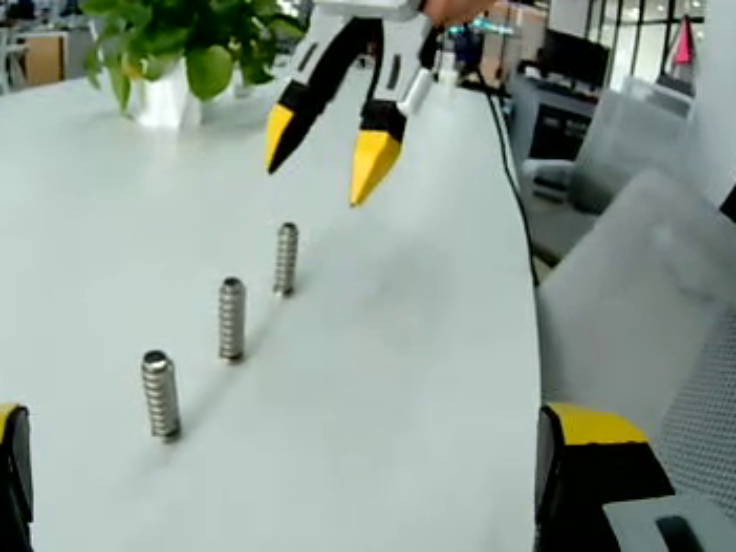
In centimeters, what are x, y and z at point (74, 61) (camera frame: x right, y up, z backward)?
(-286.4, 212.1, -332.2)

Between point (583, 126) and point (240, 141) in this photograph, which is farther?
point (583, 126)

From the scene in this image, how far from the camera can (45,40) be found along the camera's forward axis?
308.0 cm

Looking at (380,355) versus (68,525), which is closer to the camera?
(68,525)

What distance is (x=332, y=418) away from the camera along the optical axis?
248mm

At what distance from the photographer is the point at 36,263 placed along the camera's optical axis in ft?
0.968

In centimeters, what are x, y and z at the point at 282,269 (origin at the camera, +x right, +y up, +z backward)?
(-6.3, 0.5, -32.3)

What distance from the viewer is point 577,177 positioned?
60.98 inches

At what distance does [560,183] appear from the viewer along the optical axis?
1581mm

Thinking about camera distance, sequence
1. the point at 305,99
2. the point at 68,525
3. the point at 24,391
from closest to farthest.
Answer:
the point at 68,525 → the point at 24,391 → the point at 305,99

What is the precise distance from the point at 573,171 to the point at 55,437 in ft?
5.673

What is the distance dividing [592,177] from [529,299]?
1374mm

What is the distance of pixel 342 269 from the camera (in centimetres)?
38.4

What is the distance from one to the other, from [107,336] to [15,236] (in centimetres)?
18.4

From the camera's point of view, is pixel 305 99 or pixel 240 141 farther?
pixel 240 141

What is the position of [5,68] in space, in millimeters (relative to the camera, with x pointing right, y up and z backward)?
(-2539, 1456, -2108)

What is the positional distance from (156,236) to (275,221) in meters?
0.122

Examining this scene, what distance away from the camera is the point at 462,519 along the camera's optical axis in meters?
0.204

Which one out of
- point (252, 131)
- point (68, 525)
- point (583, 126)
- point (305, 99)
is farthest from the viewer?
point (583, 126)

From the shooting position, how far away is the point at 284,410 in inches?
9.65

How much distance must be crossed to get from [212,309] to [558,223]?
1.420 m

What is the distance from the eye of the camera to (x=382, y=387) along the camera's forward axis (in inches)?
10.91

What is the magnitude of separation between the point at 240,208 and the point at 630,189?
38.4cm
